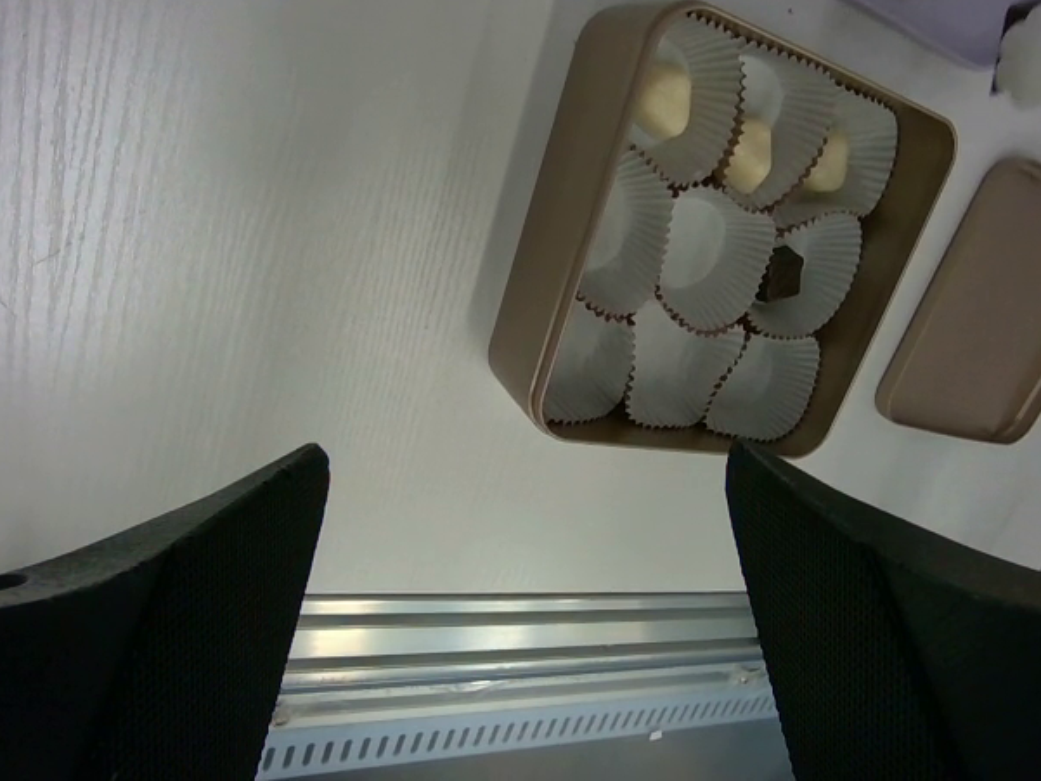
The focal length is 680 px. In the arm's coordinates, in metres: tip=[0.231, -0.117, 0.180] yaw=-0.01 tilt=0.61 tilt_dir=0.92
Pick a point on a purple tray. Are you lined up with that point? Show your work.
Purple tray: pixel (958, 18)
Spot straight below the gripper: (369, 270)
Error right in the picture ≈ 0.321 m
Error up in the picture ≈ 0.107 m
Picture right, in the arm's axes = (cos(yaw), sin(yaw)) = (cos(-0.01), sin(-0.01)) = (1.000, -0.010)
Picture up, in the arm's axes = (-sin(yaw), cos(yaw)) = (0.010, 1.000)
Move = error right × picture right + error up × picture up = 0.321 × (1.000, -0.010) + 0.107 × (0.010, 1.000) = (0.322, 0.104) m
Target = tip + move = (0.231, -0.117) + (0.322, 0.104) = (0.553, -0.013) m
Length of the move = √(0.322² + 0.104²) = 0.338 m
Lined up (within 0.02 m)? 0.338 ≥ 0.02, so no
